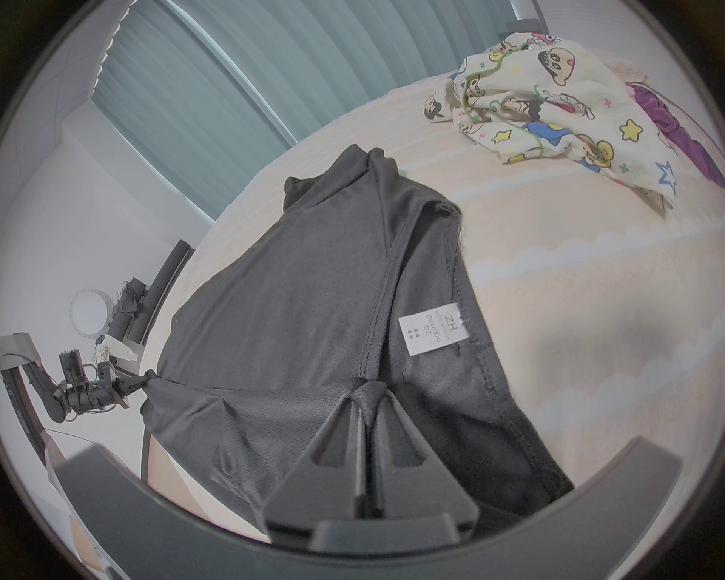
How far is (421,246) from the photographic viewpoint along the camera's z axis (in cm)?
12.5

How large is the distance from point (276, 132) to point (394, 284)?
175.9 cm

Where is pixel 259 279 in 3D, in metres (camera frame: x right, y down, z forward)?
(-0.124, -0.012, 0.219)

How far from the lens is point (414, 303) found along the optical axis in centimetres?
10.9

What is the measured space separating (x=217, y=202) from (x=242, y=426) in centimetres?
252.3

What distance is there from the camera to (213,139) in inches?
45.75

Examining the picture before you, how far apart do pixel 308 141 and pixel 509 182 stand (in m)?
0.997

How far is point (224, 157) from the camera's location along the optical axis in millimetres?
1329

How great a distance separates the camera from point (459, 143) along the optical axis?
0.177 m

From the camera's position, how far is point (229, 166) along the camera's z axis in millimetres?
1418

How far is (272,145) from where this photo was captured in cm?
127.9

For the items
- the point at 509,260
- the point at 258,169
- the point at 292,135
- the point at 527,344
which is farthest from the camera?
the point at 258,169

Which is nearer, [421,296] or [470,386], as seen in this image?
[470,386]

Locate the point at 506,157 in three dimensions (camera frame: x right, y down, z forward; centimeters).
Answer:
(12.5, -11.5, 12.4)

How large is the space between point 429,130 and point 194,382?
473mm

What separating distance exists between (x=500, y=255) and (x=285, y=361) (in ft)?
0.520

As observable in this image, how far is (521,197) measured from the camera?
0.354 feet

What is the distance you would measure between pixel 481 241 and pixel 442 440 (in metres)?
0.112

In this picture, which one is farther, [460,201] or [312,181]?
[312,181]

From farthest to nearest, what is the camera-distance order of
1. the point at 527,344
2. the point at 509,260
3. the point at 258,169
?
the point at 258,169, the point at 509,260, the point at 527,344

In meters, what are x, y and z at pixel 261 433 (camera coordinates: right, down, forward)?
(-0.071, 0.101, 0.110)

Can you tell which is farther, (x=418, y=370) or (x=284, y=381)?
(x=284, y=381)

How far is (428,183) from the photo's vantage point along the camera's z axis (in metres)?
0.162
